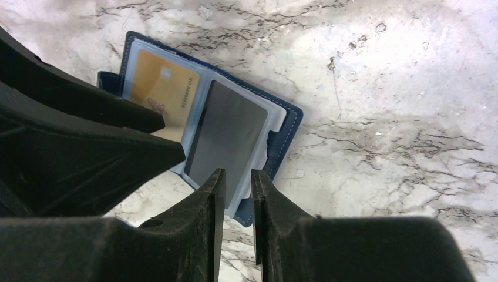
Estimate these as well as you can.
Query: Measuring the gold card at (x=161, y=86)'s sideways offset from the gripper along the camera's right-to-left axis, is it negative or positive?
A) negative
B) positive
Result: B
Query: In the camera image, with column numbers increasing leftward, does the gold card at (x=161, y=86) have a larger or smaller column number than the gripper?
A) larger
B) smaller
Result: A
